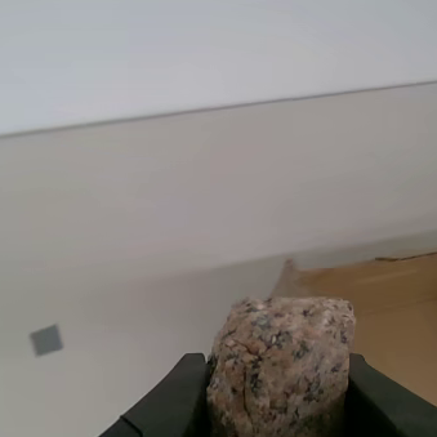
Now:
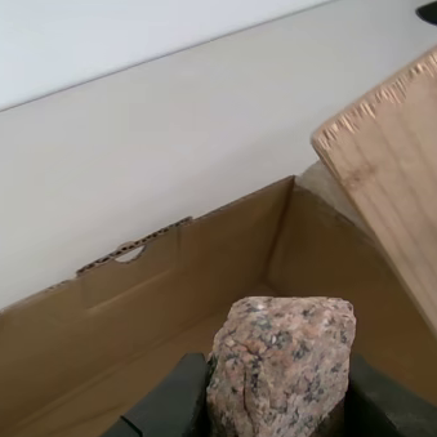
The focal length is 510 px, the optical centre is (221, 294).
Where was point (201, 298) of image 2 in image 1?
[416, 293]
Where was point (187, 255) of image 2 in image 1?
[429, 266]
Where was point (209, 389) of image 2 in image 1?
on the gripper
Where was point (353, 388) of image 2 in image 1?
on the gripper
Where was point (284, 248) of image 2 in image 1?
out of view
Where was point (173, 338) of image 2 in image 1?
[383, 311]
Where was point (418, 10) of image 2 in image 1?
out of view
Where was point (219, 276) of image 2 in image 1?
[435, 283]
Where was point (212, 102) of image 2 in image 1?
out of view
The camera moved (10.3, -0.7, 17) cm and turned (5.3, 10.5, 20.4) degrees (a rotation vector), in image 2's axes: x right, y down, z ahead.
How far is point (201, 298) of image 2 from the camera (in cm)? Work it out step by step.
Match in image 1: (416, 293)
Lens distortion: small
Corrected for the turn = (416, 293) rotated by (-5.3, -10.5, -20.4) degrees = (313, 290)
Shift in x = 313 - 201 = 112 px
Pixels from centre = 313 - 221 = 92 px
Depth = (focal length * move right - pixels from centre * move ahead) / shift = (510 * 10.3 - 92 * 17) / 112 = (5253 - 1564) / 112 = 3689 / 112 = 32.9 cm
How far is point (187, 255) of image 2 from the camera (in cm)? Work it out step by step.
Match in image 1: (429, 266)
Lens distortion: small
Corrected for the turn = (429, 266) rotated by (-5.3, -10.5, -20.4) degrees = (314, 262)
Shift in x = 314 - 187 = 127 px
Pixels from centre = 314 - 221 = 93 px
Depth = (focal length * move right - pixels from centre * move ahead) / shift = (510 * 10.3 - 93 * 17) / 127 = (5253 - 1581) / 127 = 3672 / 127 = 28.9 cm
